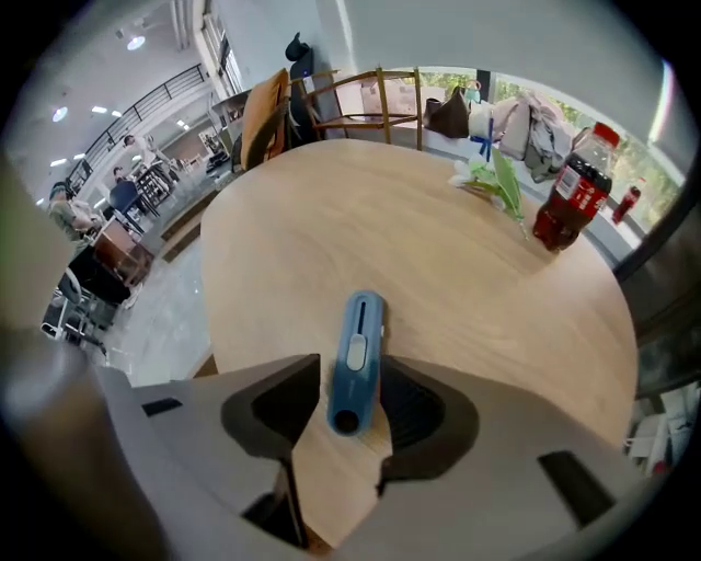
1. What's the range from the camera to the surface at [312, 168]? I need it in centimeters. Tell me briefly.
The surface at [312, 168] has a depth from the camera of 34.8cm.
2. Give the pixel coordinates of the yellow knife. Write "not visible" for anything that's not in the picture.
not visible
